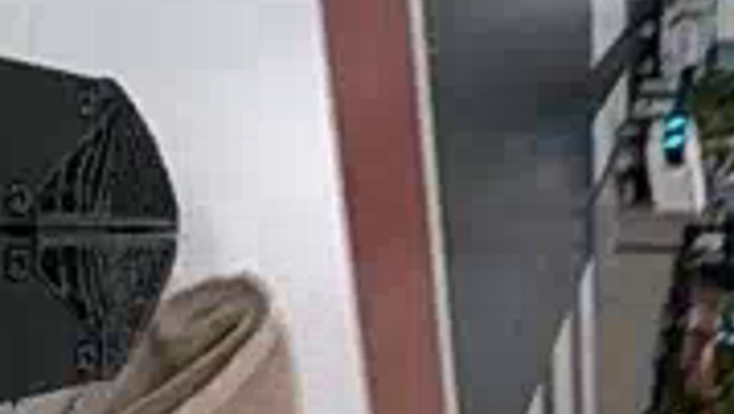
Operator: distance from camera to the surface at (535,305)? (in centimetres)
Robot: 488.4 cm.
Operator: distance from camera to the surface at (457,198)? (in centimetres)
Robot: 355.1 cm.
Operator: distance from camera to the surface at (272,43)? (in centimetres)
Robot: 42.5 cm.
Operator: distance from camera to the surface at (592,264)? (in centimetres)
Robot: 645.7 cm.
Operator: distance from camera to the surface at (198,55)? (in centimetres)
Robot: 37.4 cm.
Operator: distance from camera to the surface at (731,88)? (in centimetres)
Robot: 886.2 cm.
